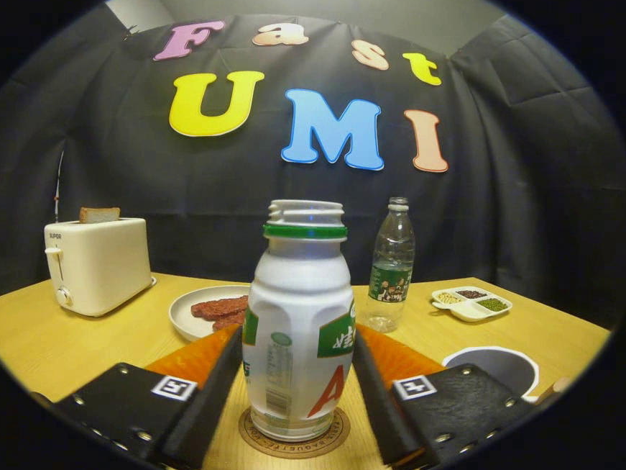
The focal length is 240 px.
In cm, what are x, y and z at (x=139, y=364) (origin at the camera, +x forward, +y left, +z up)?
(15.1, 17.2, -15.0)

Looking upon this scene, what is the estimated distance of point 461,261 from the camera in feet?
2.579

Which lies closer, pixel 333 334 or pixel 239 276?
pixel 333 334

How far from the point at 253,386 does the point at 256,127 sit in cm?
74.1

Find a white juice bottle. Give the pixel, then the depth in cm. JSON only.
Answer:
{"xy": [297, 327], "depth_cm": 9.3}

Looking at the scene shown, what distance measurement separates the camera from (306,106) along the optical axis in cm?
67.2

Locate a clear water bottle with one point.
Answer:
(391, 265)

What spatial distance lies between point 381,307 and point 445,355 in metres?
0.123

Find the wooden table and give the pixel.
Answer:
(49, 341)

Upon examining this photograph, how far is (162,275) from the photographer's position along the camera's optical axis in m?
0.504

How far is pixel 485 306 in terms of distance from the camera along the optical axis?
0.342m

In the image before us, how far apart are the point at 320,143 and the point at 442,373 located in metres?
0.734

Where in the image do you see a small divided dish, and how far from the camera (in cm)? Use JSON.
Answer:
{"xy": [470, 301], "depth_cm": 37.4}

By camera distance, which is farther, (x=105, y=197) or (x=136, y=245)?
(x=105, y=197)

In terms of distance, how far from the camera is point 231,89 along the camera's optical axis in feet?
2.039

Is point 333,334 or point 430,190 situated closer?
point 333,334

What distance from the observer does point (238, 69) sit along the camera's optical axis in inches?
24.29

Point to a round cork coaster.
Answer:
(296, 449)

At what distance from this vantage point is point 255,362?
10.2cm

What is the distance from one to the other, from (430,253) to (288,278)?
2.635 ft

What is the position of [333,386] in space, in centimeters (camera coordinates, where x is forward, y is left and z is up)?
(10.3, -1.2, -9.4)

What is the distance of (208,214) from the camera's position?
25.29 inches

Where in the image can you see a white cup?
[491,368]
